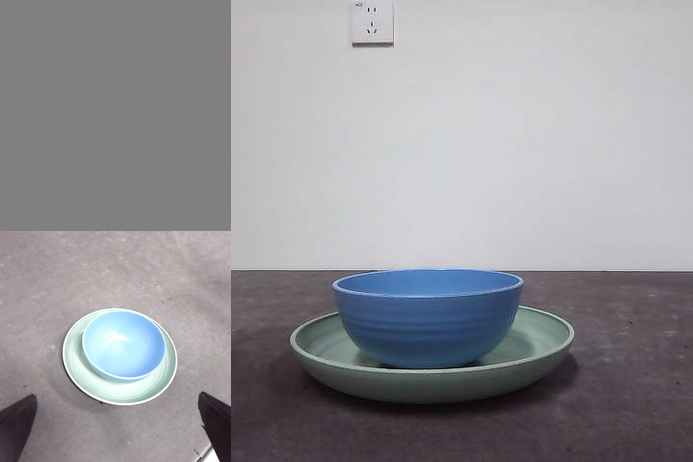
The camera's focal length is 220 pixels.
Next, the distance between the bowl at column 123, row 345 and the surface at column 46, row 261. (Unit: inches) A rough figure will do. ~12 inches
How far from the camera would you say the bowl at column 123, row 345 is? (Unit: inches) A rough figure will do. It's 16 inches away.
How far is the surface at column 76, row 281 from the surface at column 95, row 419? (Unit: inches) A rough figure will do. Estimated: 13 inches.
In three-dimensional space, how far apart are the surface at column 26, row 341 and the surface at column 92, row 238? (Unit: inches) A rough figure will do. I get 15 inches.
Say the depth of the surface at column 92, row 238. (Unit: inches) A rough figure will do. Depth: 25 inches.
